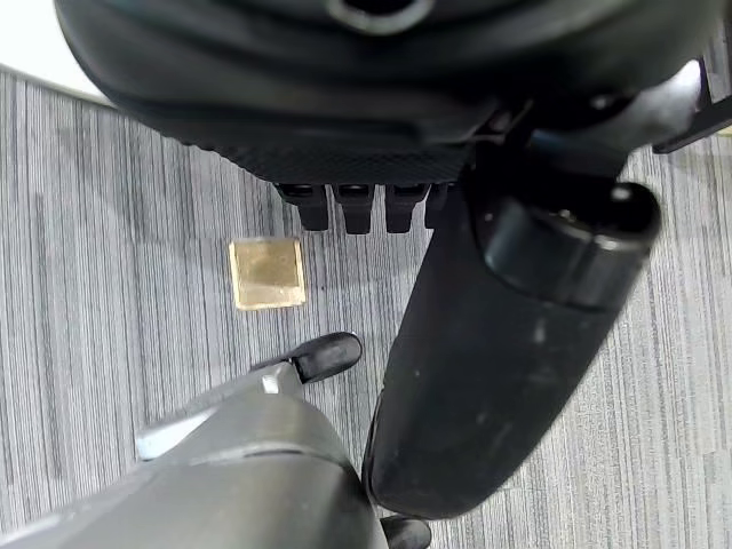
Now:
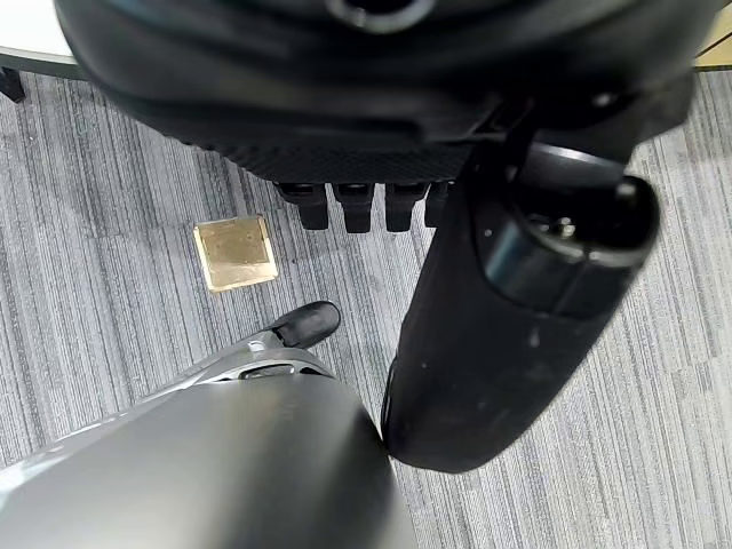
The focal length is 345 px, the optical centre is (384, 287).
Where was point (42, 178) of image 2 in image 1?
[90, 176]
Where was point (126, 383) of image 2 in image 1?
[143, 392]
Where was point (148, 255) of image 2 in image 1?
[181, 265]
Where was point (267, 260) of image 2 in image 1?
[296, 284]
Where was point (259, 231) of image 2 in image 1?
[293, 254]
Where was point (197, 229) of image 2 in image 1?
[233, 245]
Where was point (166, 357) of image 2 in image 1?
[185, 370]
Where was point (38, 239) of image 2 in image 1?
[77, 237]
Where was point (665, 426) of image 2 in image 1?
[688, 509]
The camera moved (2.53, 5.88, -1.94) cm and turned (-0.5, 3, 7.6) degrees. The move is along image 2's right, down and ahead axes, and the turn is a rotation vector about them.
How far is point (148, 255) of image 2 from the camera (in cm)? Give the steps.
Match in image 1: (181, 265)
Lens distortion: small
With the camera's turn undone = (181, 265) rotated by (0.5, -3, -7.6) degrees = (154, 290)
Disparity in y = 290 - 255 = 35 px
Pixels from centre = 290 - 287 = 3 px
Depth = (focal length * move down - pixels from centre * move ahead) / disparity = (345 * 5.88 - 3 * (-1.94)) / 35 = (2028.6 - (-5.82)) / 35 = 2034.42 / 35 = 58.1 cm
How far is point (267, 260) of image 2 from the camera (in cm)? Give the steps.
Match in image 1: (296, 284)
Lens distortion: small
With the camera's turn undone = (296, 284) rotated by (0.5, -3, -7.6) degrees = (277, 294)
Disparity in y = 294 - 260 = 34 px
Pixels from centre = 294 - 287 = 7 px
Depth = (focal length * move down - pixels from centre * move ahead) / disparity = (345 * 5.88 - 7 * (-1.94)) / 34 = (2028.6 - (-13.58)) / 34 = 2042.18 / 34 = 60.1 cm
